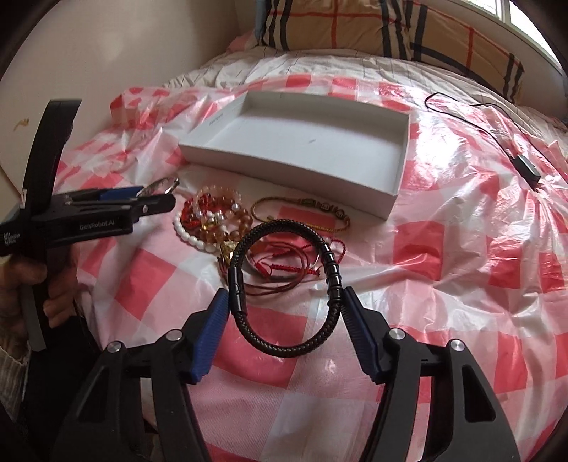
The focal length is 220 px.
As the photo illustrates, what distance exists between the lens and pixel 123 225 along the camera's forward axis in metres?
0.12

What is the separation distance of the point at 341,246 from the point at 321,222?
3.2 centimetres

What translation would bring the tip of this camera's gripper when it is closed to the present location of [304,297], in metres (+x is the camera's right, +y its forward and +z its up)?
(0.013, 0.027, -0.007)

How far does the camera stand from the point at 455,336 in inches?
4.62

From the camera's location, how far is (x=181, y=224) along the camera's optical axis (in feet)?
0.68

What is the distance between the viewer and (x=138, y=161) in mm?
290

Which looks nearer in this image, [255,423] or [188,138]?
[255,423]

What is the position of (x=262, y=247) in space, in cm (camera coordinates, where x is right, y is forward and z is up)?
(-1.9, 18.8, -0.8)

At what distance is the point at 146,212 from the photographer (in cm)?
15.7

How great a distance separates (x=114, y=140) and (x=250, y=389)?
614 mm

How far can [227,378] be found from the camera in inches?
4.29

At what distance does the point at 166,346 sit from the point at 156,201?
0.14 metres

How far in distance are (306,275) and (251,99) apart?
13.75 inches

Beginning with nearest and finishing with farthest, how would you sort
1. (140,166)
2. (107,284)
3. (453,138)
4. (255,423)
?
1. (255,423)
2. (107,284)
3. (453,138)
4. (140,166)

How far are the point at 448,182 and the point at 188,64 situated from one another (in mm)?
1097

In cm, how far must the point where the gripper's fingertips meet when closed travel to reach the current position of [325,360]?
4.6

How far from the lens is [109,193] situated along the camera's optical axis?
0.18 metres

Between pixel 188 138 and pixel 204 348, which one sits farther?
pixel 188 138

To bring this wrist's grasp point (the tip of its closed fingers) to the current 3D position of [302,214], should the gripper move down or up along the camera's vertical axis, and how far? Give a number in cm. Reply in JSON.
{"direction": "up", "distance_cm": 6.0}

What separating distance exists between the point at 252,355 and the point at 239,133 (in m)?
0.31

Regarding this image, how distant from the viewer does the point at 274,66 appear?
563mm

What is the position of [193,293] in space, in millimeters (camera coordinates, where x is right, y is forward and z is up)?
(-70, 152, -42)

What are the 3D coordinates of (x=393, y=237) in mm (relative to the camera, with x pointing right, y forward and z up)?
(98, 182, 1)

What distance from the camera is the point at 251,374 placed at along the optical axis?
4.40 inches

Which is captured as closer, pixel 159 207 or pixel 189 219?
pixel 159 207

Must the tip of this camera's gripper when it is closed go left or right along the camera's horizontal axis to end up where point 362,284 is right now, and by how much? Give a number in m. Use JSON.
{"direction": "right", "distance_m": 0.059}

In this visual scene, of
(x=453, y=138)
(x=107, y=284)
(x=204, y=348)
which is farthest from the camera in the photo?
(x=453, y=138)
